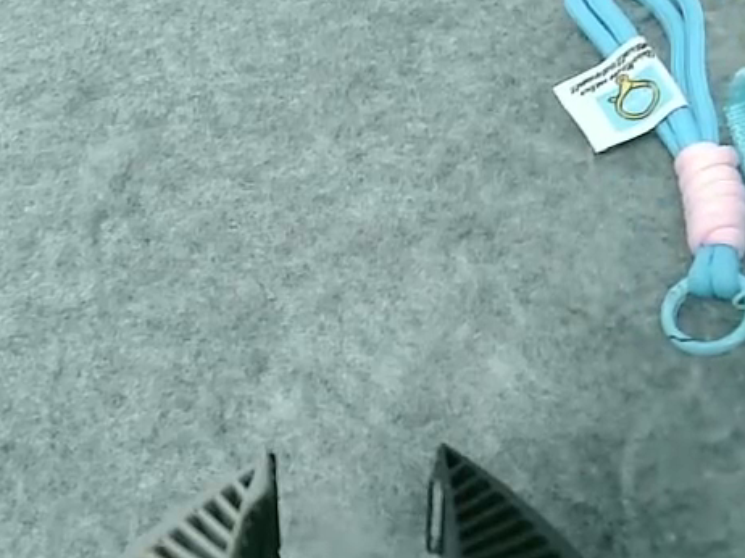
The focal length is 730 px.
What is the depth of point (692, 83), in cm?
21.7
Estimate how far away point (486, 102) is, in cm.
23.6
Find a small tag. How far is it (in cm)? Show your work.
Position in the image: (628, 94)
Edges: (577, 124), (665, 69)
Size in pixels = sqrt((665 - 577)^2 + (124 - 69)^2) = 104 px
True size: about 3.0 cm
Distance = focal length * true size / size in pixels = 730 * 3.0 / 104 = 21.1 cm
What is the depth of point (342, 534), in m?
0.180
